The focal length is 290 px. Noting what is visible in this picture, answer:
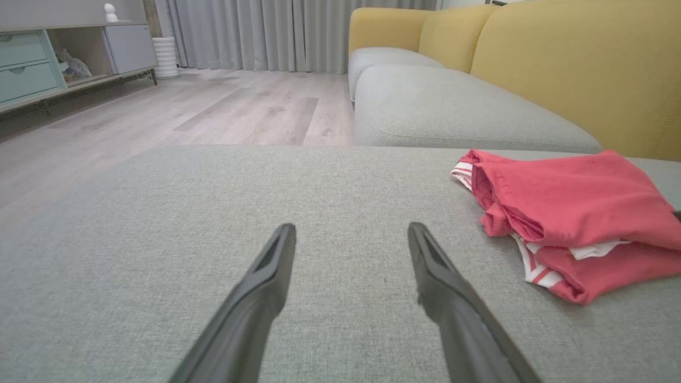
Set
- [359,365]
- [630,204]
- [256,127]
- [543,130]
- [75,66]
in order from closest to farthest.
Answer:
[359,365] < [630,204] < [543,130] < [256,127] < [75,66]

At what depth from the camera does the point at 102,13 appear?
7.582ft

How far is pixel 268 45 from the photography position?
338.1 centimetres

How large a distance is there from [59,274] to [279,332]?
0.572 ft

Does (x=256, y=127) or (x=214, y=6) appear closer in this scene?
(x=256, y=127)

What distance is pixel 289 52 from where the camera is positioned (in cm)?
341.6

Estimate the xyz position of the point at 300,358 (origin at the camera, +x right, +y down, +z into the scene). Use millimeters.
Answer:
(-22, 91, 150)

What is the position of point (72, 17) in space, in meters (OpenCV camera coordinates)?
(-1.921, -1.250, 2.054)

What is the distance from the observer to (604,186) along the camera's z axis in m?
0.23

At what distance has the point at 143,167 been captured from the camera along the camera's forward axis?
36.8 cm

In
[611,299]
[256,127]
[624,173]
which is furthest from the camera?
[256,127]

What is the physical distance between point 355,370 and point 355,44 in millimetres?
2877

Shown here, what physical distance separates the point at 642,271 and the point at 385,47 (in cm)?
275.3

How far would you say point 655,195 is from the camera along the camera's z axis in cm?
21.1

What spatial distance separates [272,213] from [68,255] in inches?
6.32

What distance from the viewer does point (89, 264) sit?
0.688ft

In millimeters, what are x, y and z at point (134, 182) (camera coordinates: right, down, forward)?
(-233, -10, 325)

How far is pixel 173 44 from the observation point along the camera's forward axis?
2795 millimetres

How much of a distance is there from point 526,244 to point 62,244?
1.214 feet

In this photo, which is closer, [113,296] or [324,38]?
[113,296]

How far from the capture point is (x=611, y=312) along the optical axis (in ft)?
0.56

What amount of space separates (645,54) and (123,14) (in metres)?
3.45

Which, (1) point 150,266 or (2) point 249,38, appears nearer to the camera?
(1) point 150,266
